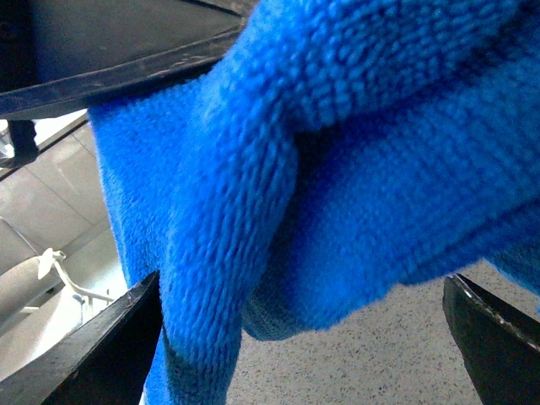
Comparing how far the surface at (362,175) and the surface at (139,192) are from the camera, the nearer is the surface at (362,175).
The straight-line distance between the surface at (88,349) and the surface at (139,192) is 5cm.
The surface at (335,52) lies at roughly 5cm from the camera.
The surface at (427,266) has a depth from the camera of 6cm.
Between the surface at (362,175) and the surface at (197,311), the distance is 4cm.
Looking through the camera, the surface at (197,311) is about 7cm away.
